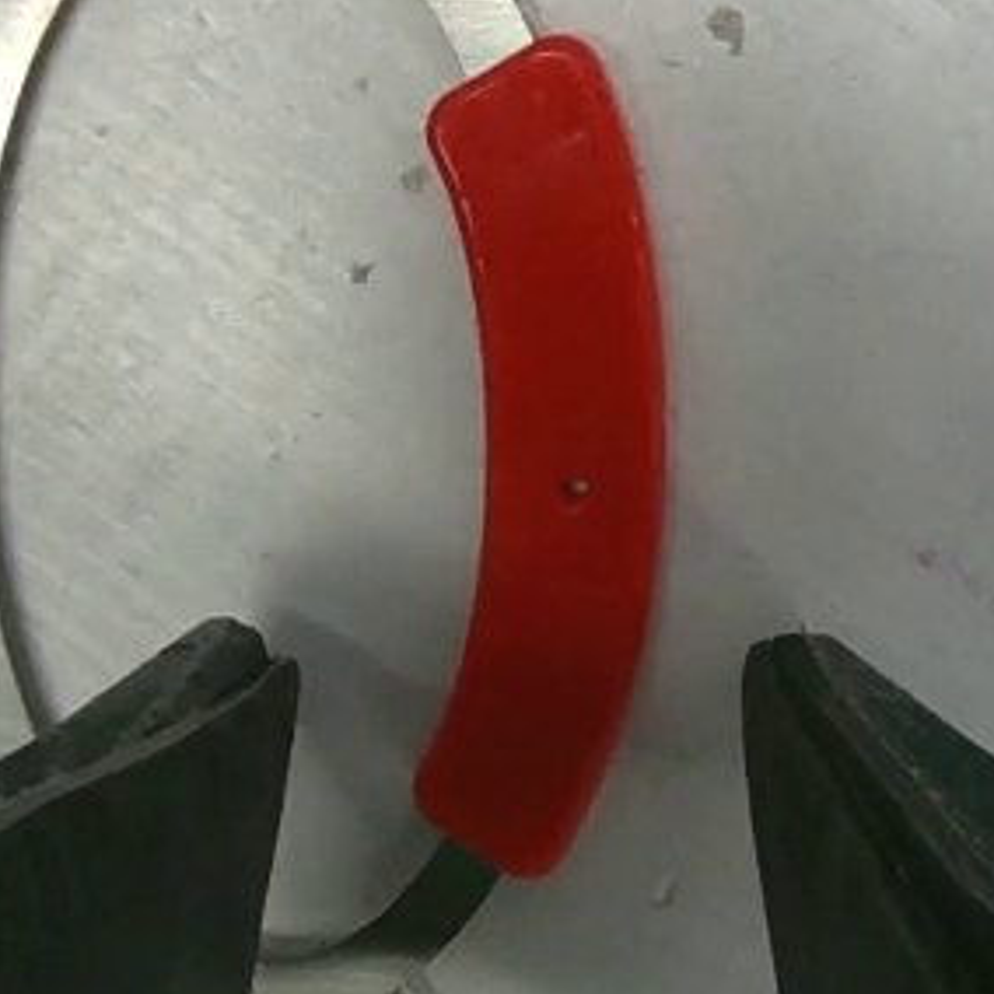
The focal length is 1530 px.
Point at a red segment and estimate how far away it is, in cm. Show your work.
Pixel: (523, 127)
Edges: (538, 873), (552, 40)
Apparent size = sqrt((552 - 538)^2 + (873 - 40)^2) = 833 px
Actual size ≈ 8.2 cm
Depth = focal length * actual size / apparent size = 1530 * 8.2 / 833 = 15.1 cm
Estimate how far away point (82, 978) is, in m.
0.09
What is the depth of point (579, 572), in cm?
14.8
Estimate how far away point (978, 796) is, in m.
0.10
